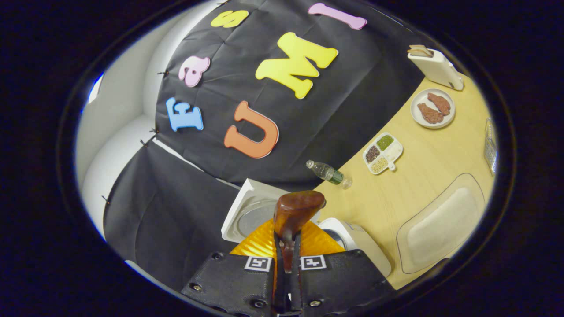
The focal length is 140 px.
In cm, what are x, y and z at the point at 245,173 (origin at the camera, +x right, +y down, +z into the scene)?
(-25.3, 9.1, 90.9)

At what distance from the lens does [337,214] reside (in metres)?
0.543

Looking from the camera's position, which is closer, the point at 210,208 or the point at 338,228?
the point at 338,228

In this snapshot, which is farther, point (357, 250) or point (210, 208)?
point (210, 208)

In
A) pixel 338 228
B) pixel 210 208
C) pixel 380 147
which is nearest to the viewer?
pixel 338 228

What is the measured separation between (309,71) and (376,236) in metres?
0.793

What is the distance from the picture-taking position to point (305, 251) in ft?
0.261

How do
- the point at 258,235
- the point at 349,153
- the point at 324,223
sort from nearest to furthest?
the point at 258,235
the point at 324,223
the point at 349,153

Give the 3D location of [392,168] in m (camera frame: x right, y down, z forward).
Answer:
(0.377, 0.027, 0.383)

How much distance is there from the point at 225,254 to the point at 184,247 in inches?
44.69

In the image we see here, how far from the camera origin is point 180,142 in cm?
77.5

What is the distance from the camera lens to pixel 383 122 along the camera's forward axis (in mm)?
569

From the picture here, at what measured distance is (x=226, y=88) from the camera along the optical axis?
2.098ft

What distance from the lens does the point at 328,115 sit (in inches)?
25.08

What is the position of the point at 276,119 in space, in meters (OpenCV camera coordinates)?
(-0.035, -0.247, 0.708)

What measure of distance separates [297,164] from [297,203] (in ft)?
2.458

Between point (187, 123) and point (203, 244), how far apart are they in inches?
40.49

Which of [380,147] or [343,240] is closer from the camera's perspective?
[343,240]

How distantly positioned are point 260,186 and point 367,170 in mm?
459

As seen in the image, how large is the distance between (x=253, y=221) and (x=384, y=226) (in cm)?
38.5

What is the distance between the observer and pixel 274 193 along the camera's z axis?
0.998 ft

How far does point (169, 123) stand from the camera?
704 millimetres

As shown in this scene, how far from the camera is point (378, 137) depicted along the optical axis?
1.679 ft
